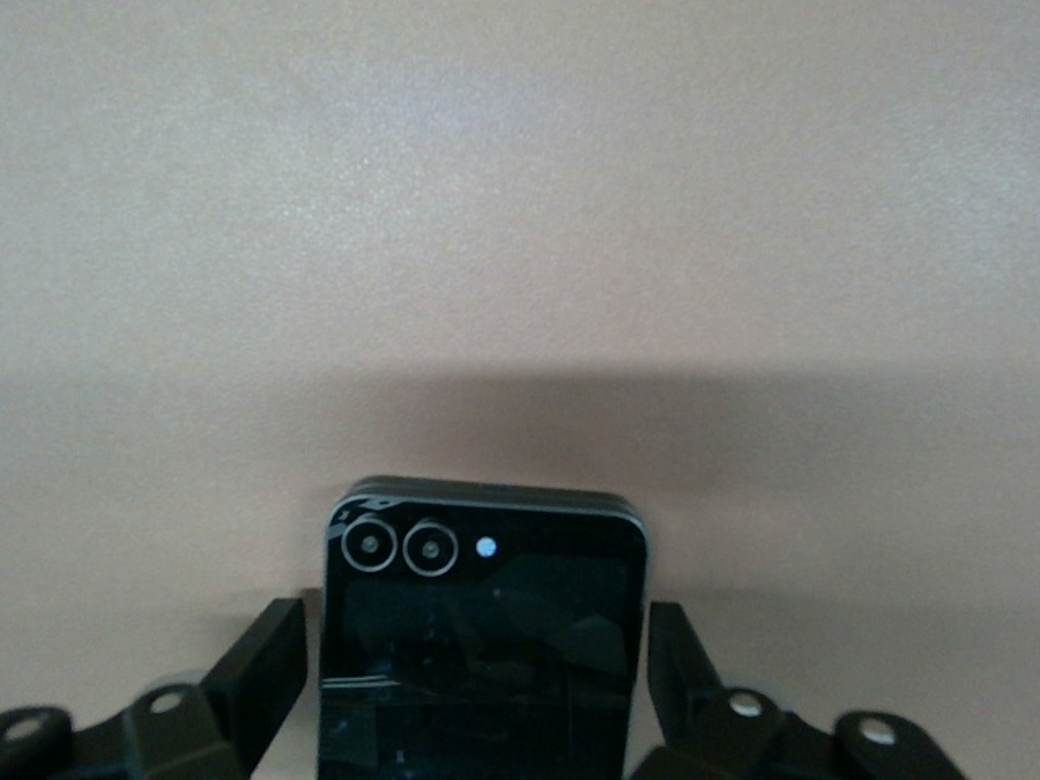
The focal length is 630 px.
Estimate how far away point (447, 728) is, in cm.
14.1
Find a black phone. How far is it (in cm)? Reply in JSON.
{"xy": [481, 621], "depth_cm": 13.9}
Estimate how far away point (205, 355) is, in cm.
14.4
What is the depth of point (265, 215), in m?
0.140
